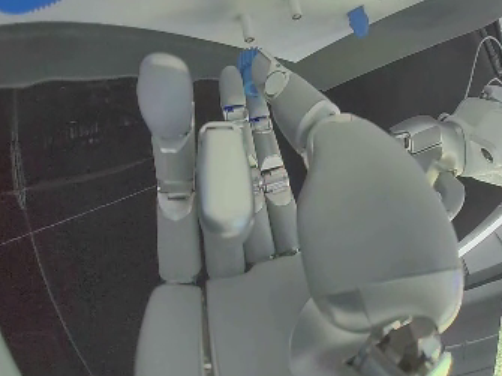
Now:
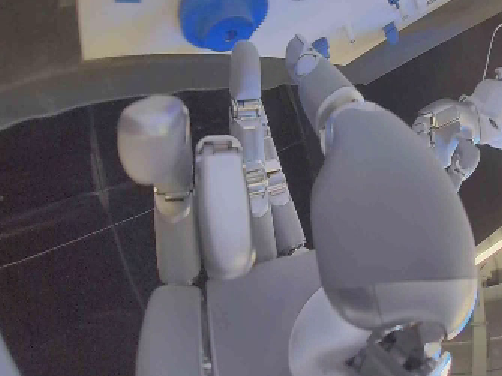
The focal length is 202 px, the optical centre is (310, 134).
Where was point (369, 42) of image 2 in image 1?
[327, 29]
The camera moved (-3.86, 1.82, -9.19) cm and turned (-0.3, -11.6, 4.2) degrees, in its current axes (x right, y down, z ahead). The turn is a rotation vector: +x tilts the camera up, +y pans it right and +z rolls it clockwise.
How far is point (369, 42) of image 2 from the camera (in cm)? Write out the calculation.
Match in image 1: (327, 29)
Lens distortion: too large to triangulate
Depth: about 33.3 cm
